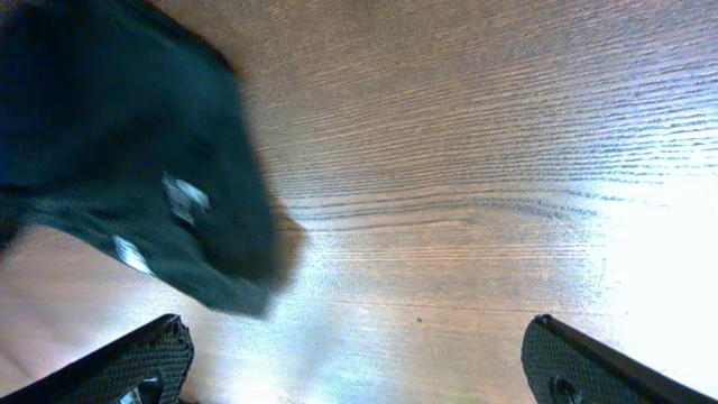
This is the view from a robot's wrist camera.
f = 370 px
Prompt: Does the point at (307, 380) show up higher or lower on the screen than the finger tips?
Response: lower

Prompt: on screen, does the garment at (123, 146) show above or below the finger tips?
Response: above

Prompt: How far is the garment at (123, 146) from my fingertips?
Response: 10.4 in

